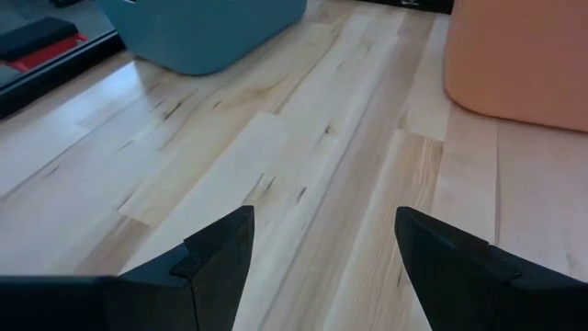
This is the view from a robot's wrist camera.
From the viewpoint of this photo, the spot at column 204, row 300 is 66 millimeters away.
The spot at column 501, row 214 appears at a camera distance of 217 millimeters.
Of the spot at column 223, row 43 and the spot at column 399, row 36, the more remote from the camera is the spot at column 399, row 36.
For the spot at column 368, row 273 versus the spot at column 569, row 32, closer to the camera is the spot at column 368, row 273.
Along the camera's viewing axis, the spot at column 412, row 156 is 256 millimeters out.
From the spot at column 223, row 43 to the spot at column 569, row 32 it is 302 millimeters.
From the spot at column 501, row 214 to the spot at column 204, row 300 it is 228 millimeters.
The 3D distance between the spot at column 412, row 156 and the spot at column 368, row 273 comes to 115 millimeters.
